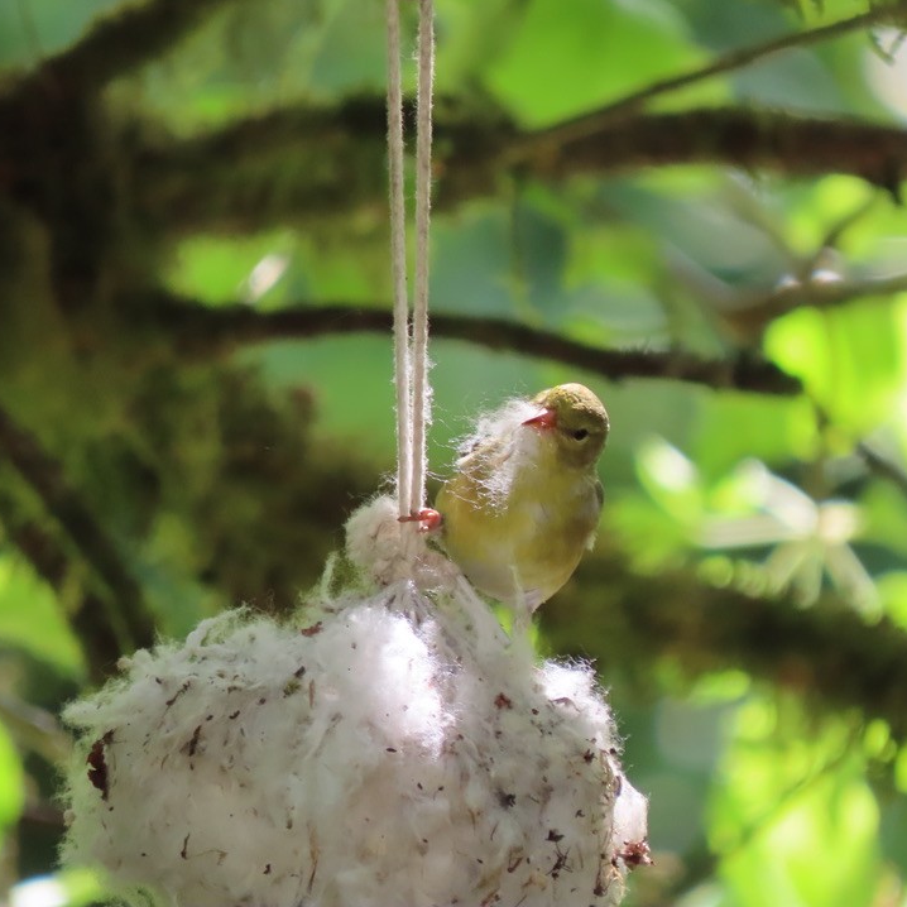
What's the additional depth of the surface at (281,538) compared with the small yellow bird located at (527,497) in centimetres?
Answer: The surface at (281,538) is farther by 27.1 cm.
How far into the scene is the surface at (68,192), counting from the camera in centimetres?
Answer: That's 98.2 cm.
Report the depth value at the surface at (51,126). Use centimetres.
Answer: Roughly 97.5 cm.
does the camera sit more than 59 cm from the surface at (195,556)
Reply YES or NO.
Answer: YES.
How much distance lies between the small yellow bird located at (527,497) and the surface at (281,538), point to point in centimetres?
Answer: Around 29.4 cm.
